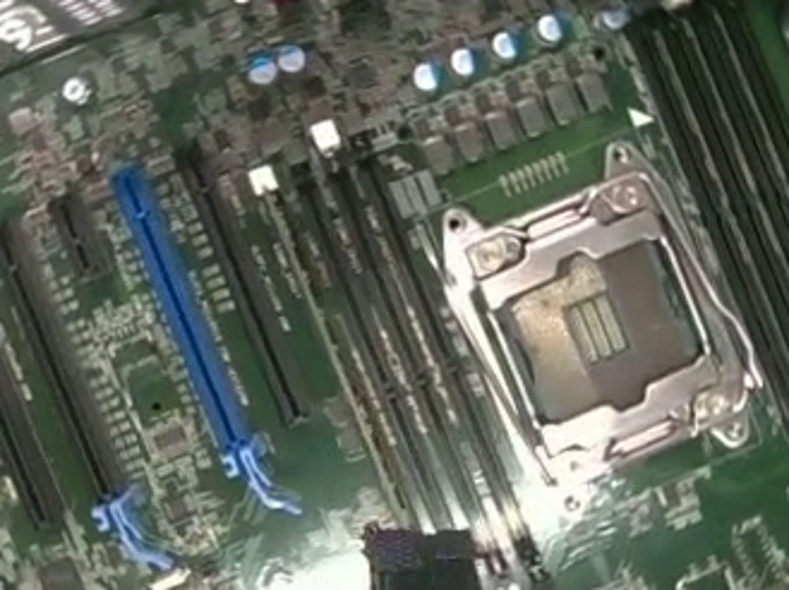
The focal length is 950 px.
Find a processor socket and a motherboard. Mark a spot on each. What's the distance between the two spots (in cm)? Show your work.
Processor socket: at (605, 334), depth ≈ 30.0 cm
Motherboard: at (466, 238), depth ≈ 29.8 cm
Difference in the image plane ≈ 5.4 cm
Depth difference = 30.0 − 29.8 = 0.2 cm
Straight-line distance = √(difference in the image plane² + depth difference²) = √(5.4² + 0.2²) = 5.4 cm
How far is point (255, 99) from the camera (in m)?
0.299
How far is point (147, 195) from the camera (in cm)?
28.8
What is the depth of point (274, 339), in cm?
29.2
